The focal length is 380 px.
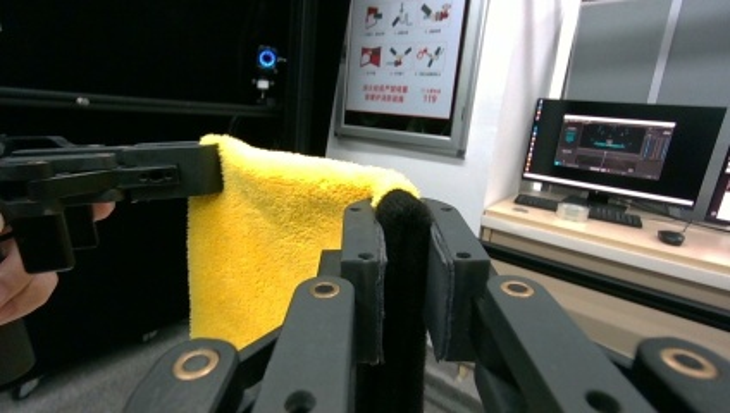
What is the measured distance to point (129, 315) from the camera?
4.812 feet

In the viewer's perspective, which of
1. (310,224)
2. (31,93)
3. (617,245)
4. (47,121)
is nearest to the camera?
(310,224)

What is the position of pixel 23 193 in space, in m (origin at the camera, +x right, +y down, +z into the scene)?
(-0.130, -0.005, 0.142)

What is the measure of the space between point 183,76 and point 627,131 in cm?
161.6

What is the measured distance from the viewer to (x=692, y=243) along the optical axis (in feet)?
3.813

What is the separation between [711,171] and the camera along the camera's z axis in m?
1.266

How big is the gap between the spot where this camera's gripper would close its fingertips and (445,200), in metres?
1.379

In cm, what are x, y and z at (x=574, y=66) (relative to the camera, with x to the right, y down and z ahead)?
(95.0, -63.4, 168.2)

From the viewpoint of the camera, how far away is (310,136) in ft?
4.892

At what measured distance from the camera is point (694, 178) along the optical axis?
1298 mm

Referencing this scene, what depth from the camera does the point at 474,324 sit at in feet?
0.250

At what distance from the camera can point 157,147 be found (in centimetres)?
17.1

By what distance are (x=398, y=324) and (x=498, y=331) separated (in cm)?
3.1

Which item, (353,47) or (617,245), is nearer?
(617,245)

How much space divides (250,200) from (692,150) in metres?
1.650

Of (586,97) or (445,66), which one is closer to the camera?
(445,66)

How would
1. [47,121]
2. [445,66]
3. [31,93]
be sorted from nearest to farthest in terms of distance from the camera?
[31,93] → [47,121] → [445,66]

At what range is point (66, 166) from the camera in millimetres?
152

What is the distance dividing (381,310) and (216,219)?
0.131m

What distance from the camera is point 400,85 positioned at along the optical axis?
149.5 cm

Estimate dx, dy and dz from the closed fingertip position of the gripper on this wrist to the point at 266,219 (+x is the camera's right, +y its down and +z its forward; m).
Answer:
(-0.052, -0.001, 0.051)

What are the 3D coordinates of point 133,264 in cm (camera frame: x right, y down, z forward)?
(-88.0, 22.1, 141.8)

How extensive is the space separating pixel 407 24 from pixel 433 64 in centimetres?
19.6

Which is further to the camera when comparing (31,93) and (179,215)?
(179,215)

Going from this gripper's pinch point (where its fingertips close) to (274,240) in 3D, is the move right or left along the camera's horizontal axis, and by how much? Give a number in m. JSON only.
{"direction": "left", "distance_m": 0.048}

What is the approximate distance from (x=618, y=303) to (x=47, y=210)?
4.672ft

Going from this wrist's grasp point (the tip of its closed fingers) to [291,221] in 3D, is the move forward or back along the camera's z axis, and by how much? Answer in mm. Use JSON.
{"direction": "forward", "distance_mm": 40}
